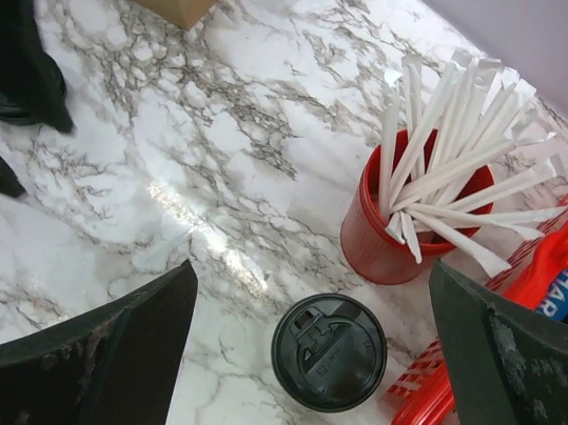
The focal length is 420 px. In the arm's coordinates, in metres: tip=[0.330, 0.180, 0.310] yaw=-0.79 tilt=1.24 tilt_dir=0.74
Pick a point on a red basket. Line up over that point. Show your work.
Red basket: at (423, 397)
Where the gripper would land: (294, 331)
Error right in the picture ≈ 0.060 m
Error up in the picture ≈ -0.044 m
Picture right, in the arm's axes = (cos(yaw), sin(yaw)) = (cos(-0.79), sin(-0.79)) = (0.704, -0.710)
Picture up, in the arm's axes = (-sin(yaw), cos(yaw)) = (0.710, 0.704)
Move = error right · picture right + error up · picture up = 0.060 · (0.704, -0.710) + (-0.044) · (0.710, 0.704) = (0.011, -0.074) m
Target = tip + move = (0.330, 0.180) + (0.011, -0.074) = (0.341, 0.106) m
Distance to move = √(0.011² + (-0.074)²) = 0.075 m
Lined up before the move (within 0.02 m)? 0.075 ≥ 0.02, so no
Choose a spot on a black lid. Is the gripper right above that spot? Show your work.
Black lid: at (329, 345)
Where the gripper would land: (294, 331)
Error right in the picture ≈ 0.027 m
Error up in the picture ≈ -0.010 m
Picture right, in the arm's axes = (cos(yaw), sin(yaw)) = (cos(-0.79), sin(-0.79)) = (0.704, -0.710)
Picture up, in the arm's axes = (-sin(yaw), cos(yaw)) = (0.710, 0.704)
Move = error right · picture right + error up · picture up = 0.027 · (0.704, -0.710) + (-0.010) · (0.710, 0.704) = (0.012, -0.026) m
Target = tip + move = (0.330, 0.180) + (0.012, -0.026) = (0.342, 0.154) m
Distance to move = √(0.012² + (-0.026)²) = 0.029 m
Lined up (within 0.02 m)? 0.029 ≥ 0.02, so no
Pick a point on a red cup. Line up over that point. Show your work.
Red cup: at (385, 261)
Where the gripper would land: (294, 331)
Error right in the picture ≈ 0.081 m
Error up in the picture ≈ 0.065 m
Picture right, in the arm's axes = (cos(yaw), sin(yaw)) = (cos(-0.79), sin(-0.79)) = (0.704, -0.710)
Picture up, in the arm's axes = (-sin(yaw), cos(yaw)) = (0.710, 0.704)
Move = error right · picture right + error up · picture up = 0.081 · (0.704, -0.710) + 0.065 · (0.710, 0.704) = (0.103, -0.012) m
Target = tip + move = (0.330, 0.180) + (0.103, -0.012) = (0.433, 0.168) m
Distance to move = √(0.103² + (-0.012)²) = 0.104 m
Lined up before the move (within 0.02 m)? 0.104 ≥ 0.02, so no
